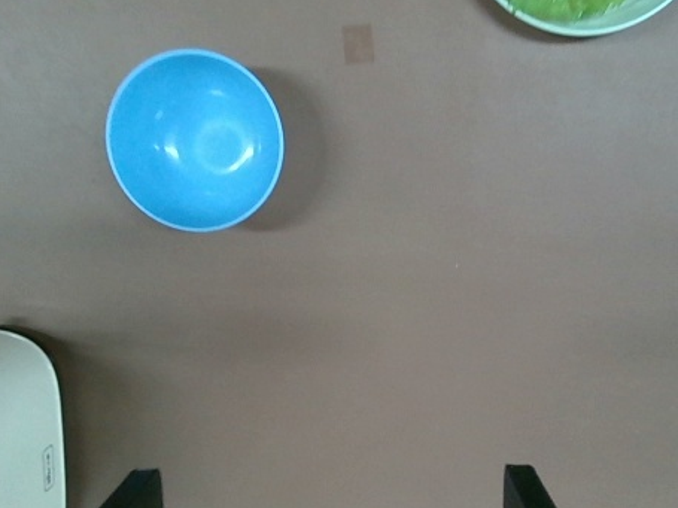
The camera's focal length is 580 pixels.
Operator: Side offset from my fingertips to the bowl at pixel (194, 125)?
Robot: Probably 13.8 centimetres left.
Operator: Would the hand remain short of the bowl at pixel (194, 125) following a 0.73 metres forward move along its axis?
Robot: No.
